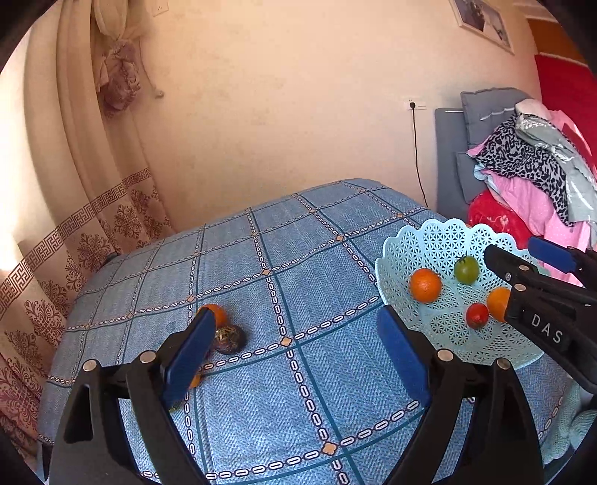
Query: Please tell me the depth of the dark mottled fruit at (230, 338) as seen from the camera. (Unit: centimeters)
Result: 23.1 centimeters
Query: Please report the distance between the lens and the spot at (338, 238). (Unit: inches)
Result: 14.2 inches
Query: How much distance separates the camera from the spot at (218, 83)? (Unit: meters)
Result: 0.846 meters
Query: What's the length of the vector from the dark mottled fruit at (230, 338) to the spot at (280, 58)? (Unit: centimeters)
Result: 119.0 centimeters
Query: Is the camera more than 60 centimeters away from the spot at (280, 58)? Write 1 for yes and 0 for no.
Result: 1
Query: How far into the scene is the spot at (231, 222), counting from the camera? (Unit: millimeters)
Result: 527 millimeters
